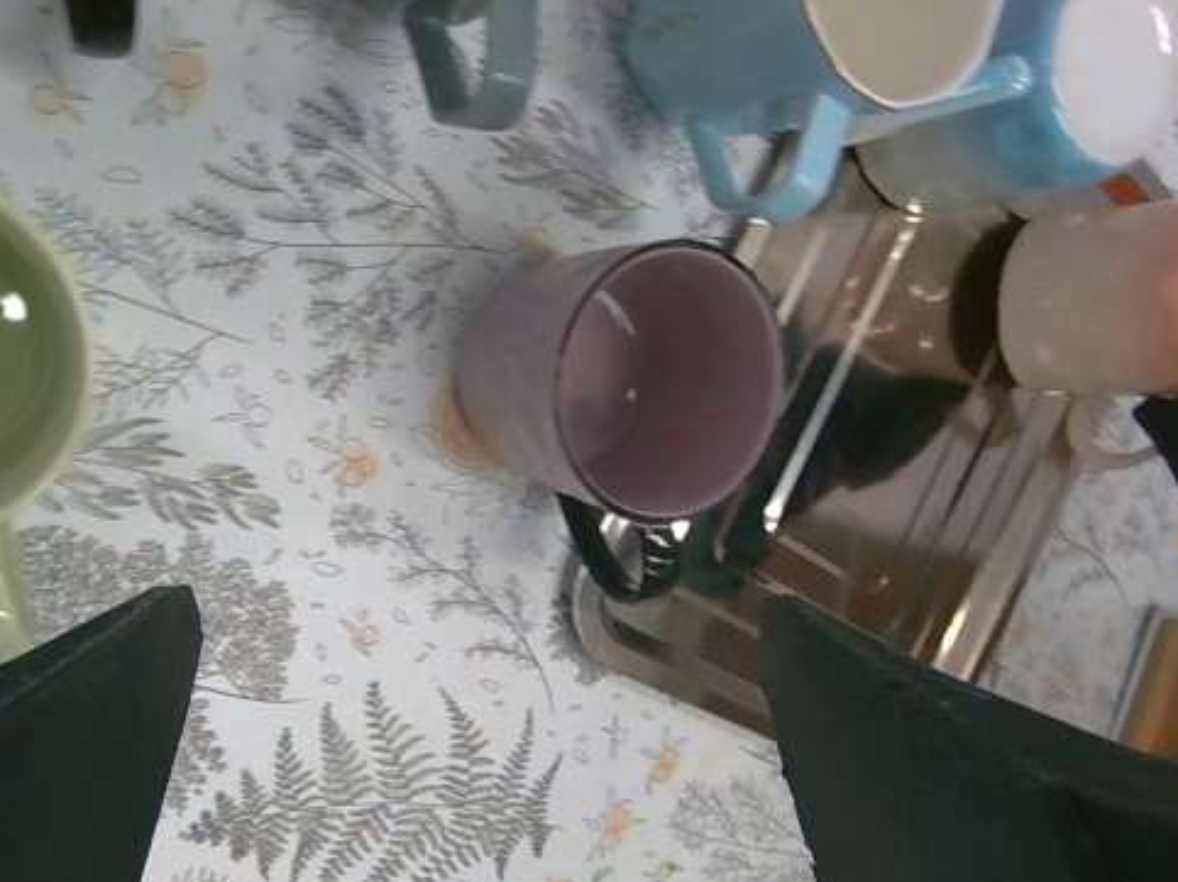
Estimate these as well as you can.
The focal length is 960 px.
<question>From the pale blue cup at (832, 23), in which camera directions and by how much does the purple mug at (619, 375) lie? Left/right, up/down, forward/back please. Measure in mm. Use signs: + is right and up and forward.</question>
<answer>[-55, -100, 86]</answer>
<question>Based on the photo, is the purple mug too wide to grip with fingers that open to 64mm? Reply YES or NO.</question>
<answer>YES</answer>
